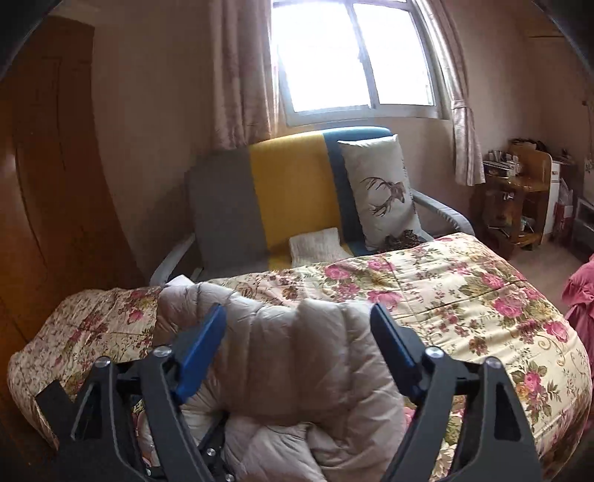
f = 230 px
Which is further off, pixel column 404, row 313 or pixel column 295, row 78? Pixel column 295, row 78.
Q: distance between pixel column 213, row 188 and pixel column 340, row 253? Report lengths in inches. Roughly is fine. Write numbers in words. Twenty-nine inches.
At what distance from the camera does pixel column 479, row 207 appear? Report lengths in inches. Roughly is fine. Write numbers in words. Fifty-six inches.
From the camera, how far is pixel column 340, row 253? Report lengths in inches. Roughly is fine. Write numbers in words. Thirty-eight inches.
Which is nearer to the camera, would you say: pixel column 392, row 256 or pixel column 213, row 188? Pixel column 392, row 256.
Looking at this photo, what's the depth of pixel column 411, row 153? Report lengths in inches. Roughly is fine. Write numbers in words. Fifty-two inches.
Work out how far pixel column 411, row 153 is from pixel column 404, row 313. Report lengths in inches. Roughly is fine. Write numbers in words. Fifty-three inches.
